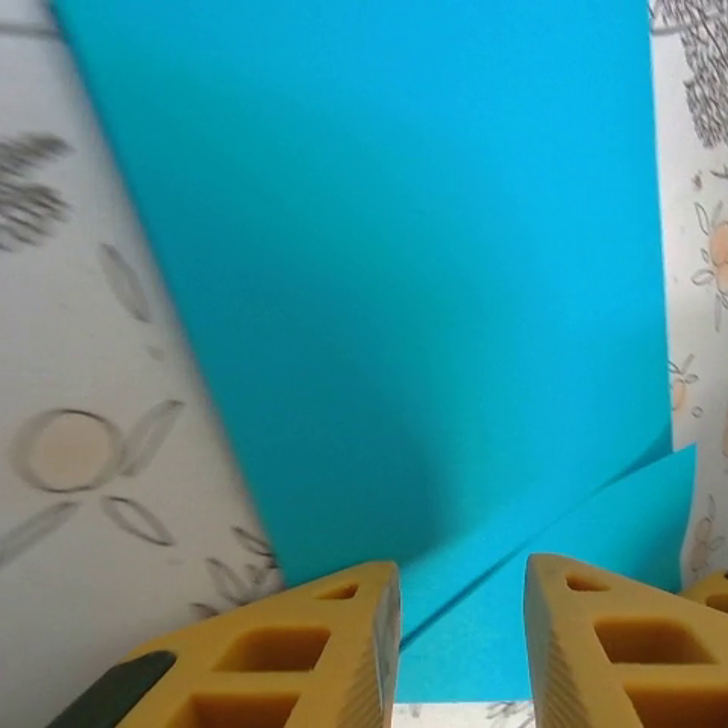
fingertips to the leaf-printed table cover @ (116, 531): 50 millimetres
